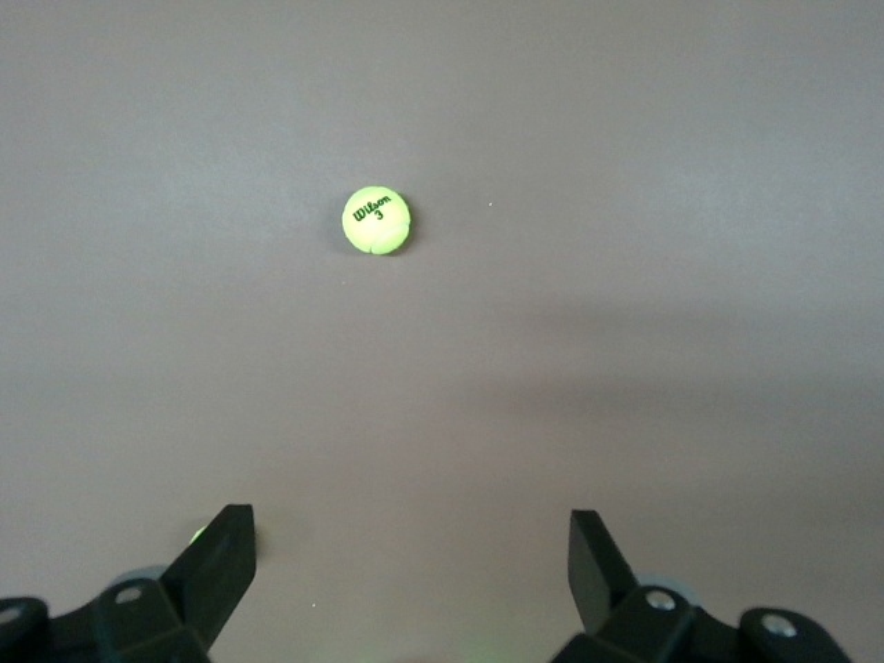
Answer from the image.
Does the tennis ball @ x=376, y=217 lie closer than 200 mm to the tips of the claw?
a) Yes
b) No

b) No

